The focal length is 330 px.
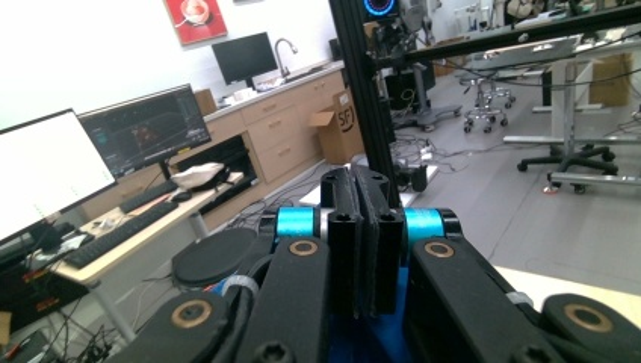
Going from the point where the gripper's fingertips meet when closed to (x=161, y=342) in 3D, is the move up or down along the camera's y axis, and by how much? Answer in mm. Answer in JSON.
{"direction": "down", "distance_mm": 17}

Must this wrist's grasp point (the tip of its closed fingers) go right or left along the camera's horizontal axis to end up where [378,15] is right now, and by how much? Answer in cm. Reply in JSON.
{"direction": "right", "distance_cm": 19.6}

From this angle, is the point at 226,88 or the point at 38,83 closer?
the point at 38,83

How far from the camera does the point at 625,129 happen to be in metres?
2.279

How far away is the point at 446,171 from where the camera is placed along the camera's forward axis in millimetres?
2456

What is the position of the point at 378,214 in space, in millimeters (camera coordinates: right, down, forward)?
(15, 8, 84)

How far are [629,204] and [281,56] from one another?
3.034 meters

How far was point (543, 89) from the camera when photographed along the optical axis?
3.176 m

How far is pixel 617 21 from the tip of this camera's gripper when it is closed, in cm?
98.5

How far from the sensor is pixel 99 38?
92.44 inches

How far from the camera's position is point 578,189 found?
5.891ft

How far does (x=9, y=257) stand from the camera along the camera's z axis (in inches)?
79.04

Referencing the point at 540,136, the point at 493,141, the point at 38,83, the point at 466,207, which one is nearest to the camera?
the point at 466,207

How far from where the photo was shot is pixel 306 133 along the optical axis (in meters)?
3.216

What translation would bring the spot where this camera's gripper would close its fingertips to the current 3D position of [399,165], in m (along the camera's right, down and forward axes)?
(0.554, -0.117, 2.224)

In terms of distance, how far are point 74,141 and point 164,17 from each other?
177.5 centimetres

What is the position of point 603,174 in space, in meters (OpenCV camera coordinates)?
(1.605, -0.036, 1.843)

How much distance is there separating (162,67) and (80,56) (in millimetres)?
550

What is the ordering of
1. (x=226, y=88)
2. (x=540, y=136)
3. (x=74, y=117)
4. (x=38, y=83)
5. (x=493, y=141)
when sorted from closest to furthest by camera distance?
(x=74, y=117) → (x=38, y=83) → (x=540, y=136) → (x=493, y=141) → (x=226, y=88)

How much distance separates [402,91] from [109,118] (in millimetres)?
2945

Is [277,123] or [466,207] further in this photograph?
[277,123]

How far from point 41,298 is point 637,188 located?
3.560m

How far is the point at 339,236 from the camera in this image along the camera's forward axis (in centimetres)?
8.2

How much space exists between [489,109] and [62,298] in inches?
149.40

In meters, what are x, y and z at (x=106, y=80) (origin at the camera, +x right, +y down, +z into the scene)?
(-1.578, -0.738, 2.399)

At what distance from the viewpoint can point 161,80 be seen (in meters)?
2.665

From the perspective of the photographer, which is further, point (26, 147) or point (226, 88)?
point (226, 88)
